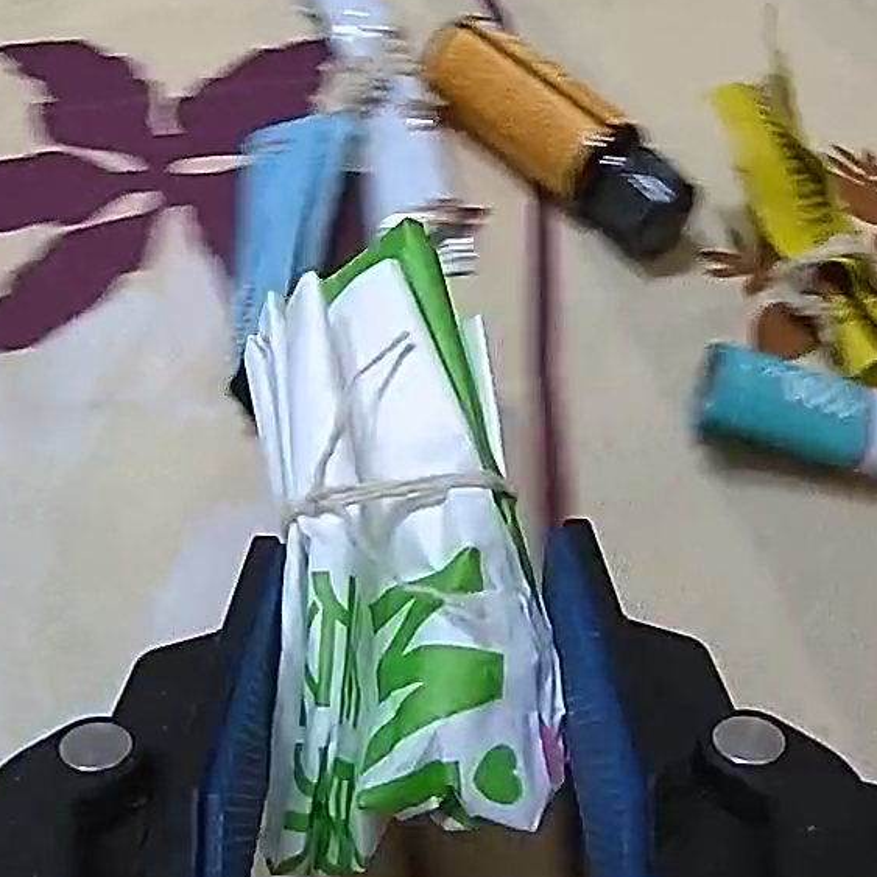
- distance between the black cap seen at [634, 198] and the green-and-white packet seen at [418, 690]: 4.8 in
- object width the black cap seen at [634, 198]: 1.0 in
